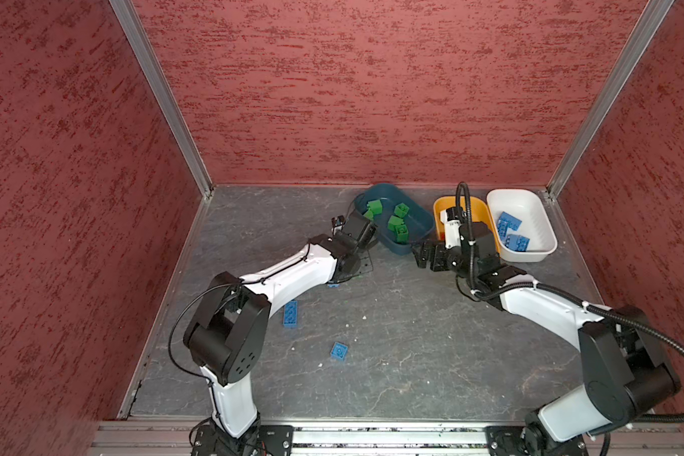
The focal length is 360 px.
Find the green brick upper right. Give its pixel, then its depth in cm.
(395, 223), 110.6 cm
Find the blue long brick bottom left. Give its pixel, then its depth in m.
(339, 350), 0.875 m
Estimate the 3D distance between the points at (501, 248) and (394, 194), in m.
0.36
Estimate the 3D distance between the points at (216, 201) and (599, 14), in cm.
117.4
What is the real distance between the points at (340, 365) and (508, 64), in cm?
85.9
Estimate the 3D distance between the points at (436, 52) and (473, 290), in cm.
59.1
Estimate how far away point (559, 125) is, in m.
1.08
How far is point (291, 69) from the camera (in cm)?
94.4
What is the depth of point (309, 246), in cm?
64.9
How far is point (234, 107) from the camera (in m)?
1.04
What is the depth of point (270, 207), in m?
1.19
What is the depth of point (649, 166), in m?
0.86
